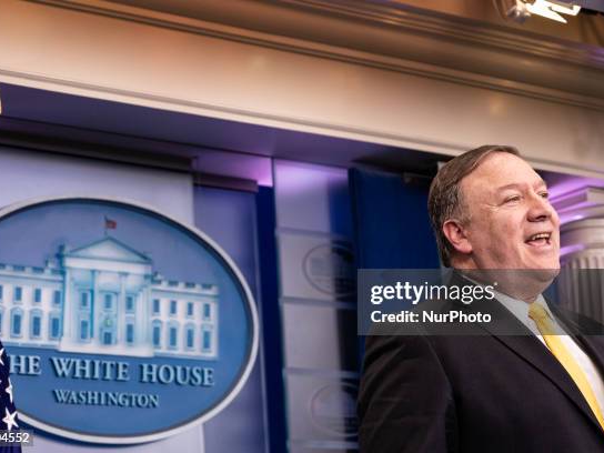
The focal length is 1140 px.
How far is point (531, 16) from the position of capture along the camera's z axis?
15.1 feet

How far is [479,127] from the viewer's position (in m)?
4.66

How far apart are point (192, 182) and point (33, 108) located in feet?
2.27

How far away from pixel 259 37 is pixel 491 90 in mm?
1083

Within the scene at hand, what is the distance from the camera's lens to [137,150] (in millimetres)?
4270

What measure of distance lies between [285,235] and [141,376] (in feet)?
2.65

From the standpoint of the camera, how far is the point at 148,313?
4.08m

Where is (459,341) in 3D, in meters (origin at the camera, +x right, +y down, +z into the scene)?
(0.24, 0.18, 1.76)

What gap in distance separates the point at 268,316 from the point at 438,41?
1.27 meters

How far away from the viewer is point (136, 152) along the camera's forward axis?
14.0 feet

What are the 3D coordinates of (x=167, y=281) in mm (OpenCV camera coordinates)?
(-494, 201, 4158)

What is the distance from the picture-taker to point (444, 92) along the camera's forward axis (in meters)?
4.62

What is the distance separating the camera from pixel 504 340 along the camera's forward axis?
1757 mm

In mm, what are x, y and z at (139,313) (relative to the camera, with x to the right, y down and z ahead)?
(-582, 312, 4060)

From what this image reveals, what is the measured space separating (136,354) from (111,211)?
1.74 feet

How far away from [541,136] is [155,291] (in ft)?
5.82

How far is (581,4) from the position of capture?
419 cm

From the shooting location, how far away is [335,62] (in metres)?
4.41
